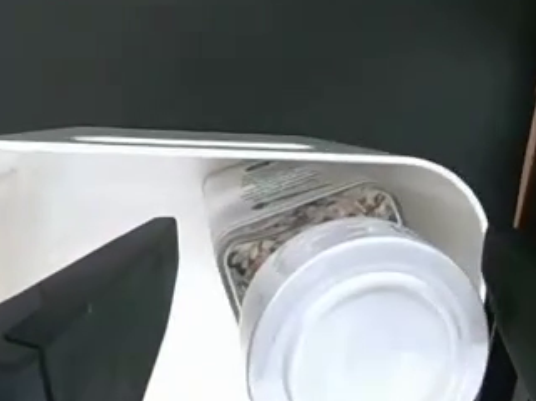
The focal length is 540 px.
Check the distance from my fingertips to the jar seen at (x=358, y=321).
0.8in
